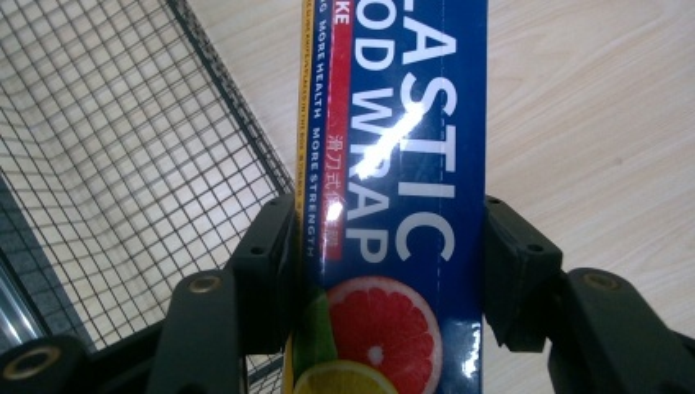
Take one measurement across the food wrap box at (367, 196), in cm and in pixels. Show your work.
Actual size ≈ 4.6 cm
Opposite edges: (296, 195), (482, 198)
Size in the image = √((482 - 296)² + (198 - 195)²) = 186 px
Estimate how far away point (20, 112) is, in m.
0.259
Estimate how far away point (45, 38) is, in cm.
25.8
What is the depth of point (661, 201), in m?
0.261
